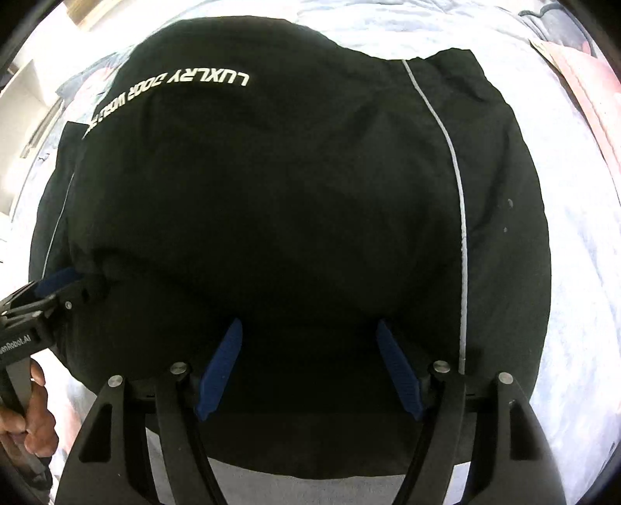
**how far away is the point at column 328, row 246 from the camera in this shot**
About 0.118 metres.

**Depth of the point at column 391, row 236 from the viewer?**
About 0.120 metres.

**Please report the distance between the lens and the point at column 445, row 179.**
About 0.123 metres.

